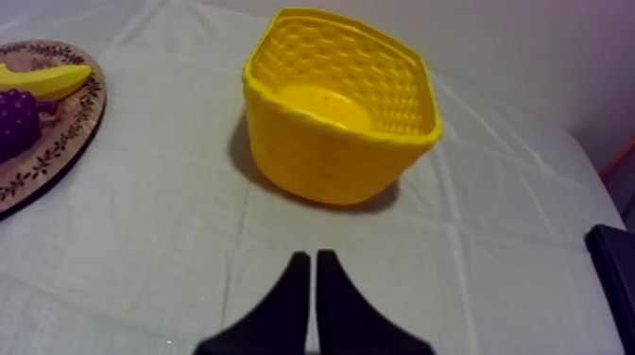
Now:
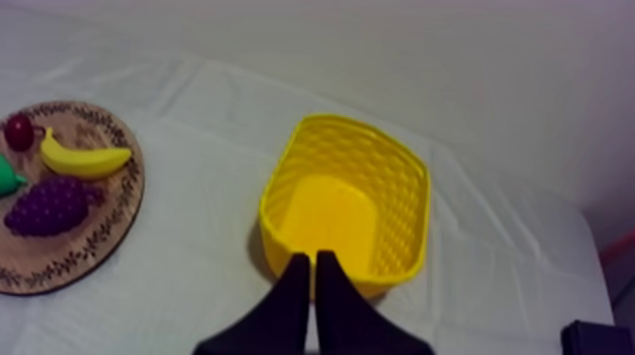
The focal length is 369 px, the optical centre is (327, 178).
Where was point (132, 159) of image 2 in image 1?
[93, 78]
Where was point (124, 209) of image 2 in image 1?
[82, 123]
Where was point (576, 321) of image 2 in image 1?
[597, 226]
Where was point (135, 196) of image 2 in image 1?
[96, 110]
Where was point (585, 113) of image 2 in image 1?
[559, 26]
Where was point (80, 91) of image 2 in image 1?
[36, 34]
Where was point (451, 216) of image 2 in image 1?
[446, 126]
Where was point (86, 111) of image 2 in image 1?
[42, 47]
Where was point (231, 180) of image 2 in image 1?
[204, 93]
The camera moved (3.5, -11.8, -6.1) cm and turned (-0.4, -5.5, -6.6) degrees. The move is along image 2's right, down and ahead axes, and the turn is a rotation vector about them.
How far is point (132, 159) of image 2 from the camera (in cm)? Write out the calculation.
In image 1: (93, 78)
Lens distortion: too large to triangulate
Depth by eye ≈ 42.5 cm
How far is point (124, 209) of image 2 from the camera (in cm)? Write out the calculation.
In image 1: (82, 123)
Lens distortion: too large to triangulate
Depth by eye ≈ 38.4 cm
